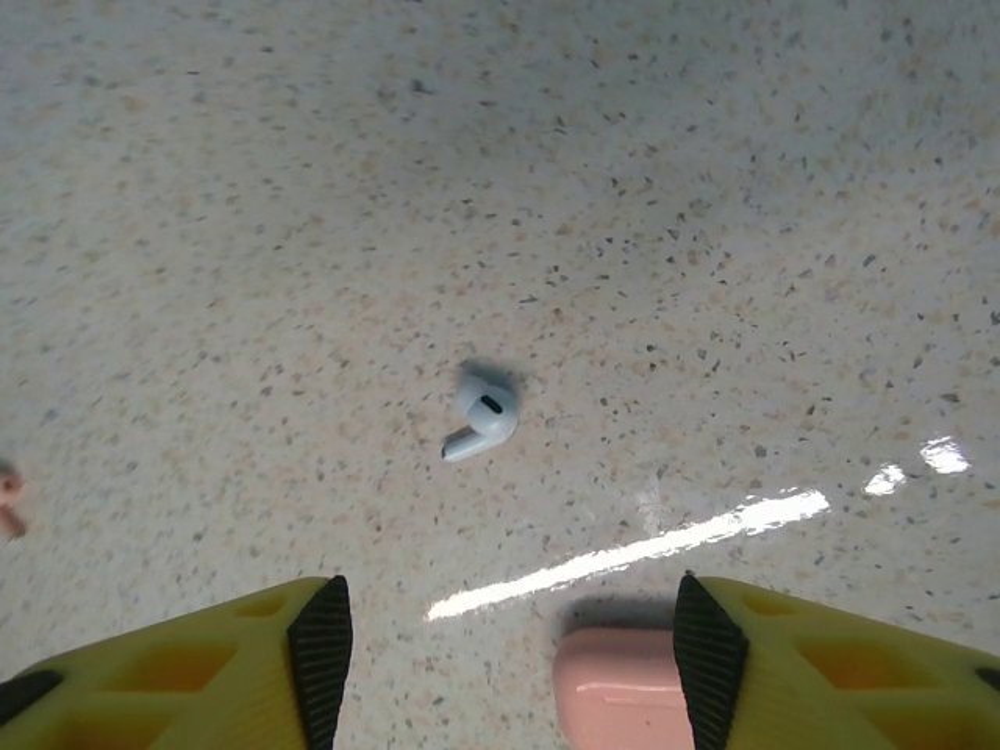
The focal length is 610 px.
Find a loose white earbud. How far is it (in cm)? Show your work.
Position in the image: (482, 419)
Endpoints: (475, 454), (492, 385)
Span in the image = √((492 − 475)² + (454 − 385)²) = 71 px
True span ≈ 2.3 cm
Depth = focal length × true span ÷ span in the image = 610 × 2.3 ÷ 71 = 19.8 cm
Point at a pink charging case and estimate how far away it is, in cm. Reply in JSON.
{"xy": [617, 696], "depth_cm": 19.5}
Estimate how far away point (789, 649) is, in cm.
6.7
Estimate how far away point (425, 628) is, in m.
0.22
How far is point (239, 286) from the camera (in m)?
0.20
